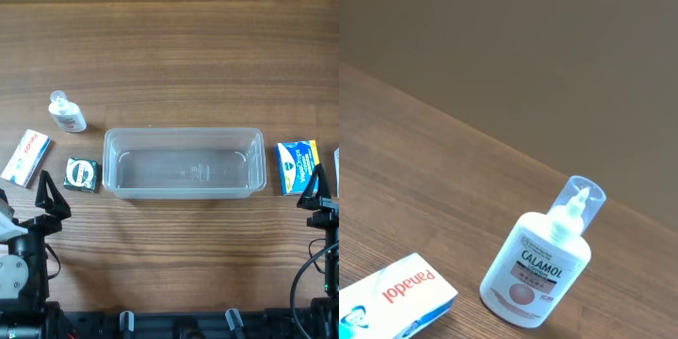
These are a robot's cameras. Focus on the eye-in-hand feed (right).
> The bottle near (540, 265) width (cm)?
about 6.3 centimeters
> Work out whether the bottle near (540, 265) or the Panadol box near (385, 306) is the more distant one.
the bottle
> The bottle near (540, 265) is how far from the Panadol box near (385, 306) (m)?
about 0.114 meters
